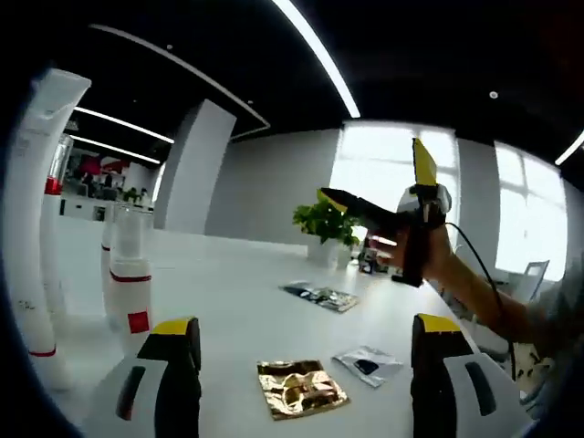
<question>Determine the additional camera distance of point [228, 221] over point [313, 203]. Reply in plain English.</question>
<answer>Roughly 0.72m farther from the camera.</answer>
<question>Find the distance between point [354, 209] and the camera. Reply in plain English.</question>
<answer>0.26m, roughly.</answer>
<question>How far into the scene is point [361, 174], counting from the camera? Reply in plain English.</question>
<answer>It's 2.38m away.</answer>
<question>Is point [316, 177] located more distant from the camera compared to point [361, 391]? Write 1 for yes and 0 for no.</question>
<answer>1</answer>
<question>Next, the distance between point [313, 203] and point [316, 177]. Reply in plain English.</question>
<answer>My estimate is 0.37m.</answer>
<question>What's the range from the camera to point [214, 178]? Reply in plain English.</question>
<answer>The depth is 2.66m.</answer>
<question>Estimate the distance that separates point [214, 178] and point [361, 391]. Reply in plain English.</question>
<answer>Around 3.03m, point to point.</answer>
